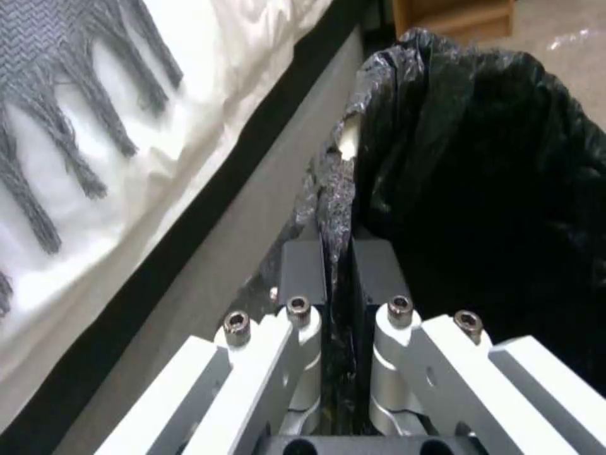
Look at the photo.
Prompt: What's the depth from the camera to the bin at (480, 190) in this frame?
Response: 19.3 cm

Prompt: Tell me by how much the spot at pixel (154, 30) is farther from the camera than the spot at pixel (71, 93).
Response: 5.7 cm

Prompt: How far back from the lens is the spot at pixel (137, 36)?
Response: 35.2 cm

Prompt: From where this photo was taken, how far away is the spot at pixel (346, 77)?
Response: 101.8 cm

